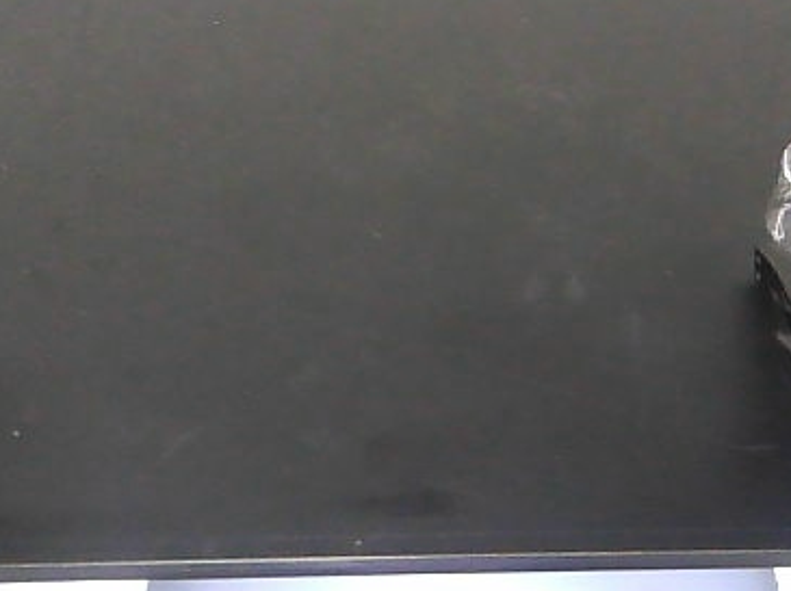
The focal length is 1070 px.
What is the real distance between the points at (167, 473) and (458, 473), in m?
0.14
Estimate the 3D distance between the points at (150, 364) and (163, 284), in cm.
5.0
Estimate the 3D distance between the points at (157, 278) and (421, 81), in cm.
21.3
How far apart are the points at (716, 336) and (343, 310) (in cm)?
20.6
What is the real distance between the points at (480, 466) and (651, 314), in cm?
12.8
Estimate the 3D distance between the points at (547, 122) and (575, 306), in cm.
13.5
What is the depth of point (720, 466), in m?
0.53
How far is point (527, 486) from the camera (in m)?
0.53
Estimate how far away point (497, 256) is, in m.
0.62
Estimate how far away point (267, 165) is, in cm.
65.4
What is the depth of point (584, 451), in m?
0.54
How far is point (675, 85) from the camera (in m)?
0.70
